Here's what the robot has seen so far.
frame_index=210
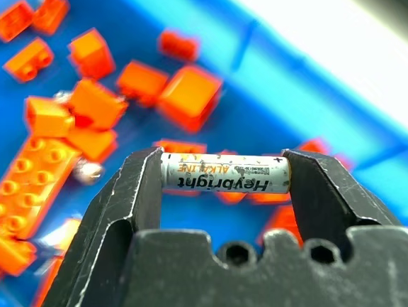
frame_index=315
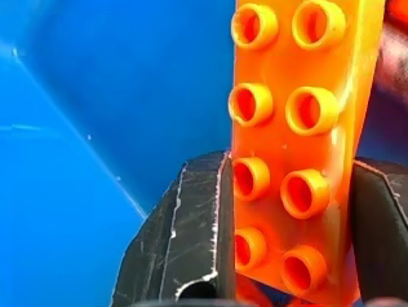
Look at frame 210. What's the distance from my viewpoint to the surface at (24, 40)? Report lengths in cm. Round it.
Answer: 21
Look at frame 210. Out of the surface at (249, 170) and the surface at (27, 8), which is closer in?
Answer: surface at (249, 170)
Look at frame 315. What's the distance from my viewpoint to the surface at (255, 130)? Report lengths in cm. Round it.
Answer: 11
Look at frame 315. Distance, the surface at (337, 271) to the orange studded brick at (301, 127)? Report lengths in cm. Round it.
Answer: 3
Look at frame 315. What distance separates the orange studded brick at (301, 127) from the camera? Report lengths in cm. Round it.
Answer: 10
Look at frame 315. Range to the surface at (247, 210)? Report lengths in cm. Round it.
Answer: 11
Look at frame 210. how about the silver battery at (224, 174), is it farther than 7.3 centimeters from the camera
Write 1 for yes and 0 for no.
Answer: 1
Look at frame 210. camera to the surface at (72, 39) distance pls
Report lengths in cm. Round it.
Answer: 21
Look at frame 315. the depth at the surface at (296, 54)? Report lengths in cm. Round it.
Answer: 10
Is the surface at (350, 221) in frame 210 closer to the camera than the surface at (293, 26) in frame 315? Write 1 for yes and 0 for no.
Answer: 1
